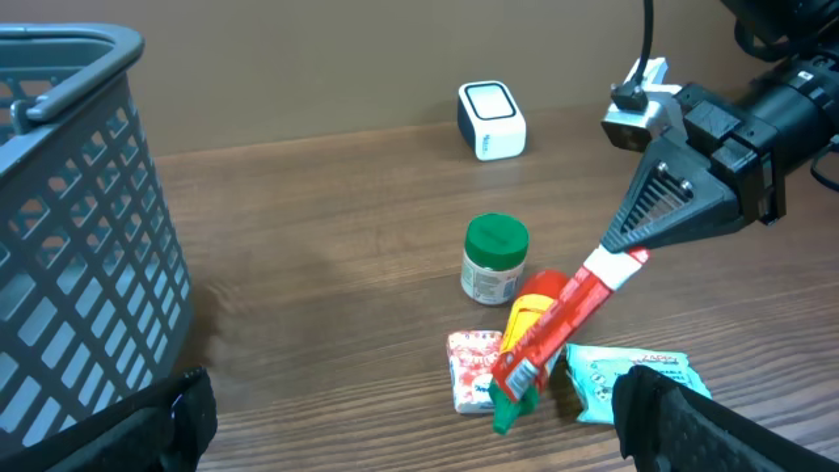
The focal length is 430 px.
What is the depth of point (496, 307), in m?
0.478
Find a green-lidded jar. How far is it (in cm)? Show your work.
Position in the image: (496, 243)
Edges: (486, 303), (501, 213)
Size in pixels = sqrt((501 - 486)**2 + (303 - 213)**2) = 91 px
True size ~ 10.0 cm
Depth = focal length * true size / size in pixels = 430 * 10.0 / 91 = 47.3 cm
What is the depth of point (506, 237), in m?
0.443
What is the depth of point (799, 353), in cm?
43.4
